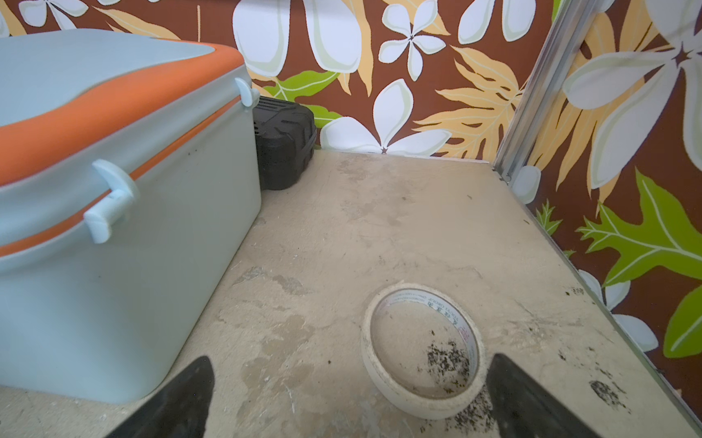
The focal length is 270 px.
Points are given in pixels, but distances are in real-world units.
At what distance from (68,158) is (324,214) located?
0.787 ft

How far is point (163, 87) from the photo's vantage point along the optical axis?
0.15m

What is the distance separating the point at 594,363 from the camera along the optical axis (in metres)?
0.22

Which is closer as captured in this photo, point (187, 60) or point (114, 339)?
point (114, 339)

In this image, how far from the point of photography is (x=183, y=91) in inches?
6.12

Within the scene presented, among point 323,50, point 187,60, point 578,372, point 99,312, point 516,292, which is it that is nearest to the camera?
point 99,312

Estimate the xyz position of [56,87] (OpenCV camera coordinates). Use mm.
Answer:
(-134, -56, 122)

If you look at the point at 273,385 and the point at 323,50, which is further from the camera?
the point at 323,50

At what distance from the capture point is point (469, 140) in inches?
19.47

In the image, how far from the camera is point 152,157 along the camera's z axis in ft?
0.43

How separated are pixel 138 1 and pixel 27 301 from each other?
1.459 feet

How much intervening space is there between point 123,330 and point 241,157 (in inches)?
5.86

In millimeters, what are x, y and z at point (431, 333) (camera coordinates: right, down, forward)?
(65, 86, 225)

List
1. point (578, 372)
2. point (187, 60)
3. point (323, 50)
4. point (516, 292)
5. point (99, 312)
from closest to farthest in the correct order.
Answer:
point (99, 312)
point (187, 60)
point (578, 372)
point (516, 292)
point (323, 50)

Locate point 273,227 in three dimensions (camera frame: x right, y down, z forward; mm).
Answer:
(-85, 9, 302)

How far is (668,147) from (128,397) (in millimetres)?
488

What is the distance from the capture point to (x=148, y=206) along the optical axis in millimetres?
135

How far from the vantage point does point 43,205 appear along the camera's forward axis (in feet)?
0.30

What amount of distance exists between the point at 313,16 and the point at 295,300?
1.192 ft

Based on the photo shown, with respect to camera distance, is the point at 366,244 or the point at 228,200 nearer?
the point at 228,200

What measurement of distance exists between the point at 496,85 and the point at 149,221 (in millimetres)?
496

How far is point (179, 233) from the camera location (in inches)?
6.64

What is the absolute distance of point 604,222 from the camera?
335mm
